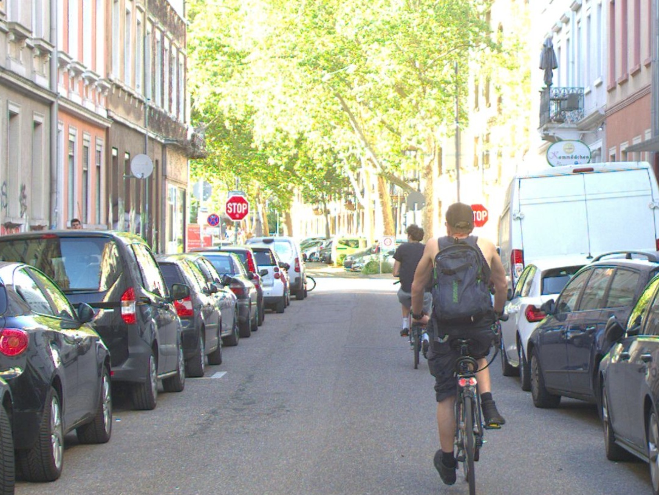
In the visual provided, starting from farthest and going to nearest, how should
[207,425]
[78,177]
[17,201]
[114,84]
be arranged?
[114,84] → [78,177] → [17,201] → [207,425]

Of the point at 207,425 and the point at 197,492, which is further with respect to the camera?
the point at 207,425

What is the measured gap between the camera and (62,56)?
131 feet

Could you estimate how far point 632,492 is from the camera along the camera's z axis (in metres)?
13.2

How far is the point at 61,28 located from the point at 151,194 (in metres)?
15.6

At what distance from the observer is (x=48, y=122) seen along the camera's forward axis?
126 ft

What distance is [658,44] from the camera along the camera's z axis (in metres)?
43.9

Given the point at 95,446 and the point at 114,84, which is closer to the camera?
the point at 95,446

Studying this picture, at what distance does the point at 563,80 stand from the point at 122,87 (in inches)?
886

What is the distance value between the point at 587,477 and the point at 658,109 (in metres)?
29.9

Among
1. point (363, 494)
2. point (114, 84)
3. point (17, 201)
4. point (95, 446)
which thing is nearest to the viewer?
point (363, 494)

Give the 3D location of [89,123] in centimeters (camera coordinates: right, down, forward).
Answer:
(-500, -256, 4345)

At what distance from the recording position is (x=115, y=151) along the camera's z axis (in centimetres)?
4777

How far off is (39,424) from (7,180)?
22.2 m

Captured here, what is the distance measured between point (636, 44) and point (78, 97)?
1333 cm

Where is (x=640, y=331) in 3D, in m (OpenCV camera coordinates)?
(2.17, 0.58, 14.48)

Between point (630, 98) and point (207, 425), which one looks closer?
point (207, 425)

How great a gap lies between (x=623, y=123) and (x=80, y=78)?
1397cm

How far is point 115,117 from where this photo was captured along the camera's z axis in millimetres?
46860

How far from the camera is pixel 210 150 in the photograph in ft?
226

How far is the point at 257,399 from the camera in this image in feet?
67.8

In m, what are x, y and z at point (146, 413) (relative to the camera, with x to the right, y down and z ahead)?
(-1.72, 1.54, 19.50)

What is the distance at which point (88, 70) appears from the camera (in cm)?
4333
